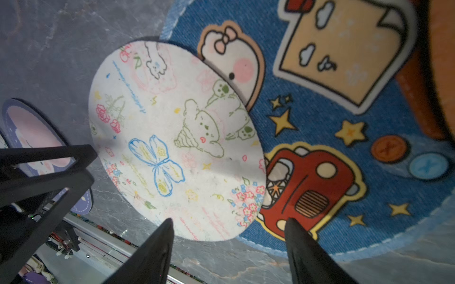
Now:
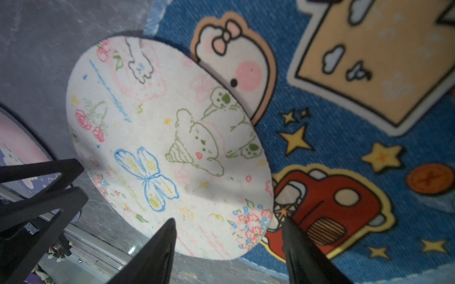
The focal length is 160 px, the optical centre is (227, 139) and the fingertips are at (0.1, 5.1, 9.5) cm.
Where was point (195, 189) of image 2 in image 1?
[199, 171]
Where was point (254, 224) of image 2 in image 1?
[250, 200]
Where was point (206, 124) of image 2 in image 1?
[209, 112]
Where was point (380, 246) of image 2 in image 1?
[357, 214]
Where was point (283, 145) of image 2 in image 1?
[272, 127]
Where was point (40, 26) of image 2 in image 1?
[72, 35]
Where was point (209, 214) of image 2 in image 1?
[211, 195]
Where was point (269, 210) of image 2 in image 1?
[262, 186]
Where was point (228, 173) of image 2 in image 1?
[227, 154]
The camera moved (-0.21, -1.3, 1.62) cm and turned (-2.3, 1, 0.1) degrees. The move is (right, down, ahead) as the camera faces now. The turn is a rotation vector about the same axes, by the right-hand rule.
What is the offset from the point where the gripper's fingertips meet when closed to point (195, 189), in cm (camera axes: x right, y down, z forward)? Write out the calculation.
Same point in image 1: (199, 171)
Lens distortion: small
With the camera's turn undone = (199, 171) rotated by (2.3, -1, -0.1) degrees = (196, 165)
Disparity in y = 165 - 189 = -24 px
Pixels from centre = 165 - 139 = 26 px
Depth = (focal length * move down - pixels from centre * move ahead) / disparity = (160 * (-1.3) - 26 * 1.62) / (-24) = (-208 - 42.12) / (-24) = -250.12 / (-24) = 10.4 cm
Right of the camera: about -2.1 cm
Down from the camera: about 3.1 cm
From the fingertips = (right, down, depth) - fingertips = (-2.1, 3.1, 10.4) - (0.1, 5.1, 9.5) = (-2.2, -2.0, 0.9) cm
Between the fingers? no
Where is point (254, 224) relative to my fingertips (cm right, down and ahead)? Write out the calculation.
Same point in image 1: (250, 200)
Lens distortion: small
With the camera's turn undone = (250, 200) rotated by (2.3, -1, -0.1) degrees = (247, 193)
Disparity in y = 193 - 224 = -31 px
Pixels from centre = 193 - 139 = 54 px
Depth = (focal length * move down - pixels from centre * move ahead) / disparity = (160 * (-1.3) - 54 * 1.62) / (-31) = (-208 - 87.48) / (-31) = -295.48 / (-31) = 9.5 cm
Right of the camera: about 1.6 cm
Down from the camera: about 4.7 cm
From the fingertips = (right, down, depth) - fingertips = (1.6, 4.7, 9.5) - (0.1, 5.1, 9.5) = (1.5, -0.4, 0.0) cm
Between the fingers? yes
